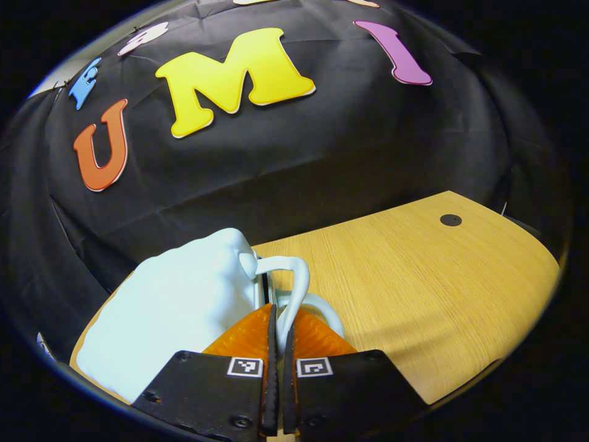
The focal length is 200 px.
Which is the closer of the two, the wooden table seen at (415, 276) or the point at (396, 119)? the wooden table seen at (415, 276)
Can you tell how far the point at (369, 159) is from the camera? roughly 0.371 meters
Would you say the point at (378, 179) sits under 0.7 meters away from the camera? yes
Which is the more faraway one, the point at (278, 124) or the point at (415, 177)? the point at (415, 177)
